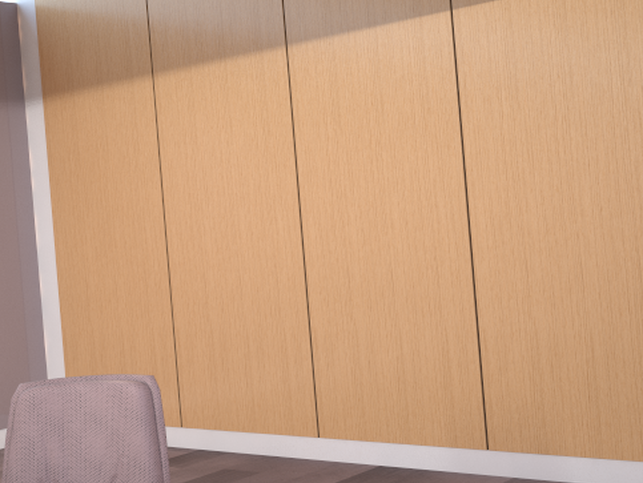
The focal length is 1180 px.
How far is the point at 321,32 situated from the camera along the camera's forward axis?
654cm

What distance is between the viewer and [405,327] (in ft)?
20.8

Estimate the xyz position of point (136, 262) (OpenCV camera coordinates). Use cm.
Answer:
(-119, 14, 756)

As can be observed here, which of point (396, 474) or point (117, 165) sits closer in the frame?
point (396, 474)

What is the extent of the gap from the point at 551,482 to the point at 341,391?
1.31m

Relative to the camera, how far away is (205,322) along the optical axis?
723 centimetres

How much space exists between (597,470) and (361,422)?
1367 millimetres

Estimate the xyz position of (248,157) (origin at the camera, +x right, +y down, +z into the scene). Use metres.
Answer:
(-0.43, -0.49, 6.93)

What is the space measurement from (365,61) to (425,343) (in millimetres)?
1545

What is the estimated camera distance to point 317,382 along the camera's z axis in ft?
22.1

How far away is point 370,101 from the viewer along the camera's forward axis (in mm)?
6376

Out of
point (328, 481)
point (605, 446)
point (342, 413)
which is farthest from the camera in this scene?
point (342, 413)

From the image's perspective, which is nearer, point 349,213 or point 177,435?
point 349,213

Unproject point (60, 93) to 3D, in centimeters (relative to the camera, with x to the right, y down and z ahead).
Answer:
(-177, -100, 789)

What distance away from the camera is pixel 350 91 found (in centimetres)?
645

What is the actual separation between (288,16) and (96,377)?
3439 millimetres

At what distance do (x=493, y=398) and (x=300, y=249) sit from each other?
1.42 metres

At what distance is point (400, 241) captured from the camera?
20.8ft

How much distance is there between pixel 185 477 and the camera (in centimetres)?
658

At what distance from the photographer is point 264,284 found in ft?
22.7

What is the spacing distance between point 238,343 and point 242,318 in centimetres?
16

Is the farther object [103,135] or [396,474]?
[103,135]

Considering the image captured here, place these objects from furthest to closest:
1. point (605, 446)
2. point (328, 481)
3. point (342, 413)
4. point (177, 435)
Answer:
point (177, 435) → point (342, 413) → point (328, 481) → point (605, 446)
